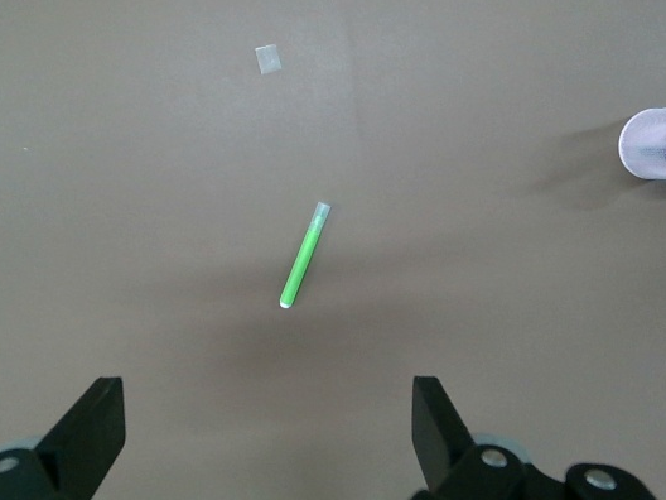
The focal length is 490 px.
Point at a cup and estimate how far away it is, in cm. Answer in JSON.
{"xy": [662, 144], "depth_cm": 49.5}
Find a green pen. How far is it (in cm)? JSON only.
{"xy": [305, 255], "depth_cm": 57.4}
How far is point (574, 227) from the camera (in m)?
0.572
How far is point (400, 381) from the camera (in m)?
0.597
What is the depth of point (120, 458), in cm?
61.4
